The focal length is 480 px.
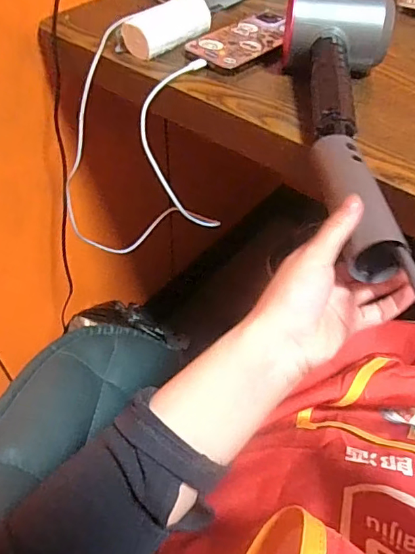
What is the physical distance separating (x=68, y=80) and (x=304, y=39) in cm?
27.3

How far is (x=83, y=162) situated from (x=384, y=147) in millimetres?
448

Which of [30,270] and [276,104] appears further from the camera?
[30,270]

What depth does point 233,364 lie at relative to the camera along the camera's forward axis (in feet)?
0.922

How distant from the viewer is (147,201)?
0.814 meters

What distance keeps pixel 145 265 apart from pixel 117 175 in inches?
11.20

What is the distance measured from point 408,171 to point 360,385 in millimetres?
180

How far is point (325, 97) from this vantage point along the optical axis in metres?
0.405

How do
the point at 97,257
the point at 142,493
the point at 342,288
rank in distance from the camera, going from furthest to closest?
the point at 97,257 > the point at 342,288 > the point at 142,493

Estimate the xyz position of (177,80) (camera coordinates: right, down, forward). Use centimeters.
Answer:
(-2.9, -19.3, 47.7)

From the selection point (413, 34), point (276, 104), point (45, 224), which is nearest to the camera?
point (276, 104)

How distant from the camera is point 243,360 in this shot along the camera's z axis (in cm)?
28.1

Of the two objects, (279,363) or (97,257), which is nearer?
(279,363)

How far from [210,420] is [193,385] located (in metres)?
0.023

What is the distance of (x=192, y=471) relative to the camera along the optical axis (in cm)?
27.2

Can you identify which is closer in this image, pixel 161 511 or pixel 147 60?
pixel 161 511

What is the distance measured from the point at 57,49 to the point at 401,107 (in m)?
0.374

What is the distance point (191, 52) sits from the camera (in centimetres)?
50.5

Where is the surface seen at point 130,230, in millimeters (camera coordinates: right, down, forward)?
(-131, -79, 824)

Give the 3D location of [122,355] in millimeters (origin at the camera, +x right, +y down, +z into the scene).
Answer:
(-94, 87, 537)

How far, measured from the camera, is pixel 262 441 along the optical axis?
34.8 cm

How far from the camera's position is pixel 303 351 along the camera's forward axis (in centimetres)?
28.3

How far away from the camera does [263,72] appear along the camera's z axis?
49.0 centimetres
